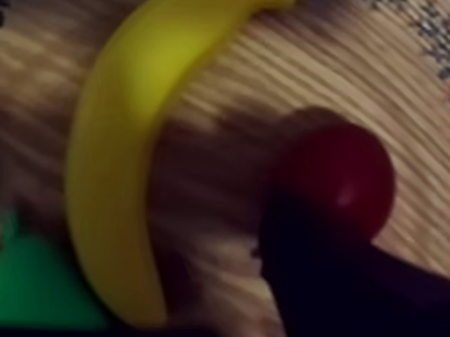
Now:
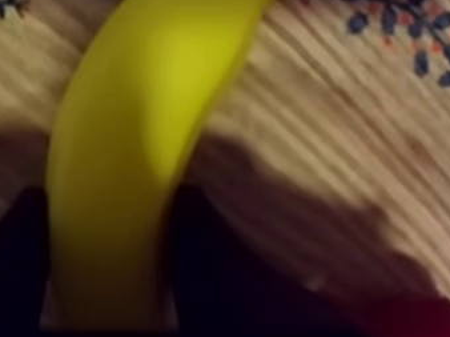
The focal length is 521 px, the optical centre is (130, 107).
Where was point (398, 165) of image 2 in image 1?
[310, 47]
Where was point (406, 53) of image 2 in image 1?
out of view
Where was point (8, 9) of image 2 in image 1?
out of view
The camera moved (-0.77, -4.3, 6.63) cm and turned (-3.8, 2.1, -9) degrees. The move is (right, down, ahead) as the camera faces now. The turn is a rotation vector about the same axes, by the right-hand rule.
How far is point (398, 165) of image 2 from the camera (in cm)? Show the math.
Same point in image 1: (310, 47)
Lens distortion: too large to triangulate
Depth by eye ≈ 13.4 cm
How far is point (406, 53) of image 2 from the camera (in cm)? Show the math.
Same point in image 1: out of view, so can't triangulate
Depth by eye ≈ 12.8 cm
